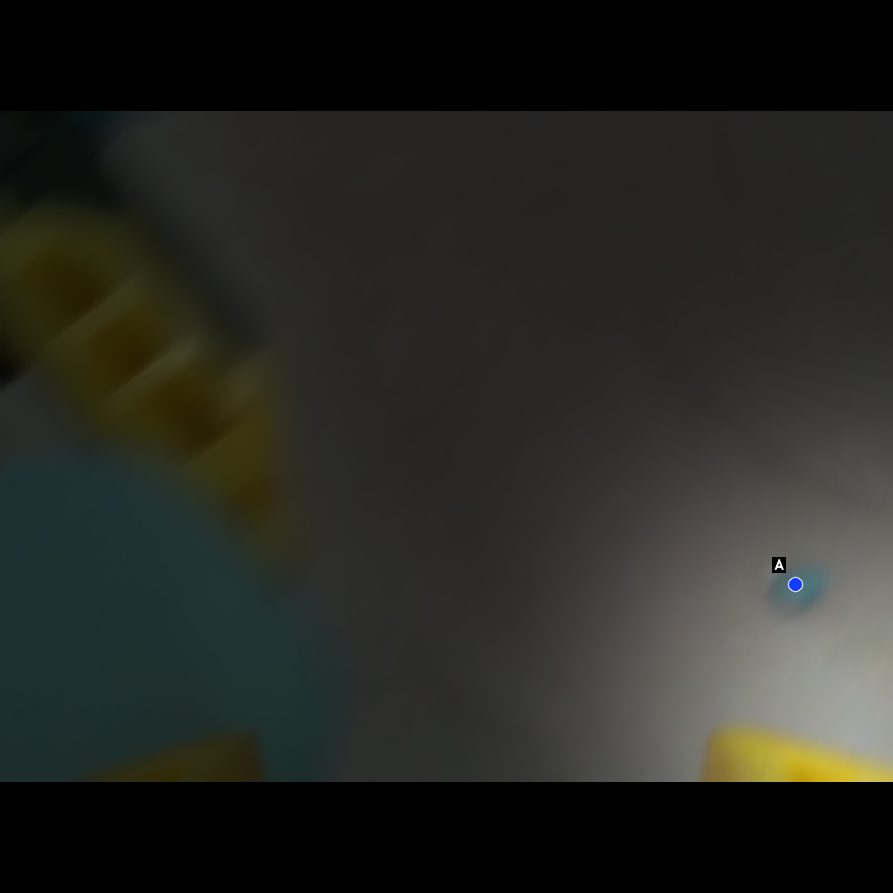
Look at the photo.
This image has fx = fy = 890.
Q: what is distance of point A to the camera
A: approx. 377 millimetres
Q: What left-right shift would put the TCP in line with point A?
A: 137 millimetres right
